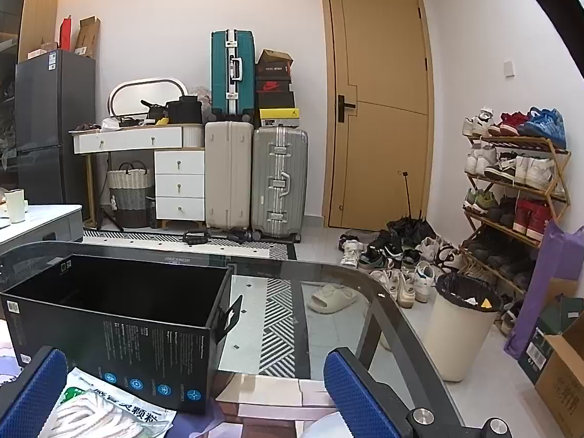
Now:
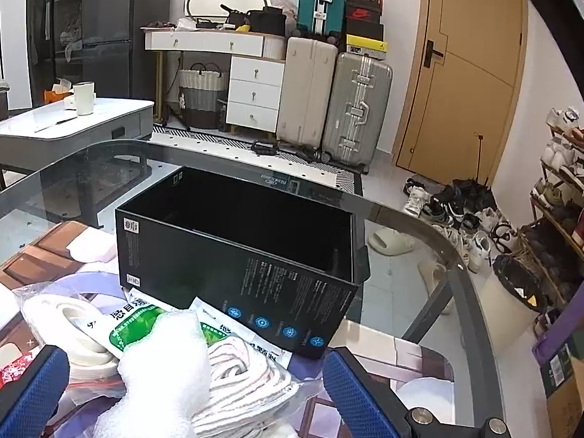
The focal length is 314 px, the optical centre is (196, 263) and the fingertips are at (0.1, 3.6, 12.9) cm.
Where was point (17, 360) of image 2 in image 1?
out of view
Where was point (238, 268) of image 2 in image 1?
[101, 333]
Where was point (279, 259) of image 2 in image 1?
[133, 319]
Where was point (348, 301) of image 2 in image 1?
[206, 347]
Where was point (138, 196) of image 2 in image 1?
[24, 282]
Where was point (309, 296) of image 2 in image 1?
[166, 348]
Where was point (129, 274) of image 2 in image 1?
[22, 354]
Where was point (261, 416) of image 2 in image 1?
out of view
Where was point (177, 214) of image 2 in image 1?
[68, 298]
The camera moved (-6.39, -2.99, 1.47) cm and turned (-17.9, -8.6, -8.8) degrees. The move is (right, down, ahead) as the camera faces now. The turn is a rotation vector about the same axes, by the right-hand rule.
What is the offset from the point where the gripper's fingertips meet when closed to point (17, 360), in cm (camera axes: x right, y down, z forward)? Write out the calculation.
Match in image 1: out of view, so can't triangulate
Depth ~ 17.3 cm
Right of the camera ~ -11.7 cm
Down from the camera ~ 6.3 cm
From the fingertips = (right, down, depth) - fingertips = (-11.7, 6.3, 17.3) - (0.1, 3.6, 12.9) = (-11.8, 2.7, 4.4) cm
If I closed now, would that point be between the fingertips? no
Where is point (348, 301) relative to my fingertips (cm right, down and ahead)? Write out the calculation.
Match in image 1: (206, 347)
Lens distortion: too large to triangulate
Depth ~ 17.8 cm
Right of the camera ~ 9.5 cm
Down from the camera ~ 2.4 cm
From the fingertips = (right, down, depth) - fingertips = (9.5, 2.4, 17.8) - (0.1, 3.6, 12.9) = (9.4, -1.2, 4.9) cm
If I closed now, would that point be between the fingertips? no
